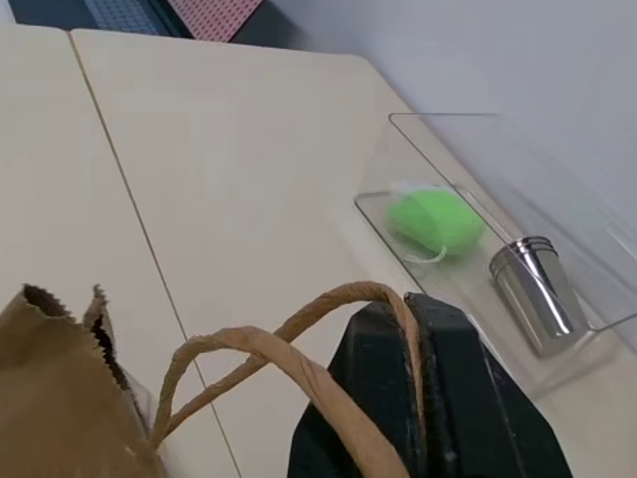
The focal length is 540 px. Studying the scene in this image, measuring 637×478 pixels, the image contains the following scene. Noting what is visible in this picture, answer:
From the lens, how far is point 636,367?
0.500 m

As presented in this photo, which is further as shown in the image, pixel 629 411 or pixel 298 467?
pixel 629 411

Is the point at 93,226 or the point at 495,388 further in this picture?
the point at 93,226

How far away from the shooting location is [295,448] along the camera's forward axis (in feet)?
0.203

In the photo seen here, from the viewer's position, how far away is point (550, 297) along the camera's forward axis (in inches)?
17.66

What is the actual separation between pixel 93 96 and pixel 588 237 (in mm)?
500

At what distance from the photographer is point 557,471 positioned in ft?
0.194

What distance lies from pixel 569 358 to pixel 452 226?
0.150m

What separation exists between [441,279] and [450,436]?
43.5 cm

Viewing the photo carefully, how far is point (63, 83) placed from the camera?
0.503 meters

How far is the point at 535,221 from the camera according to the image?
59.3 centimetres

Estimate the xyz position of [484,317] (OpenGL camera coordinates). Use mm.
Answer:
(148, -70, -469)

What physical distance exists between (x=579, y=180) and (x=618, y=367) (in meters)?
0.191

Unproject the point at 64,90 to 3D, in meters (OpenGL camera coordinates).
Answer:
(-0.226, 0.132, -0.497)

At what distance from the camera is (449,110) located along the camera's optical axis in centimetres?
68.9

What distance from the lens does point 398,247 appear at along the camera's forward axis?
0.496 m

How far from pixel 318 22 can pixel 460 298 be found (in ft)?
1.948

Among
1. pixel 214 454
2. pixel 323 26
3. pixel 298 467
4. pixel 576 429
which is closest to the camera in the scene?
pixel 298 467

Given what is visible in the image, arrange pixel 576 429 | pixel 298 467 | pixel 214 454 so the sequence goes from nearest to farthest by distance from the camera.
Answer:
pixel 298 467
pixel 214 454
pixel 576 429

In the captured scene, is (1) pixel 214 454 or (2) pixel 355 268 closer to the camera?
(1) pixel 214 454

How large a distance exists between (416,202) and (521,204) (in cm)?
19.0

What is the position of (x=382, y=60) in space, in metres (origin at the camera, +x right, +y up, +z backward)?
(0.092, 0.254, -0.780)

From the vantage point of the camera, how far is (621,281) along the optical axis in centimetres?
51.9
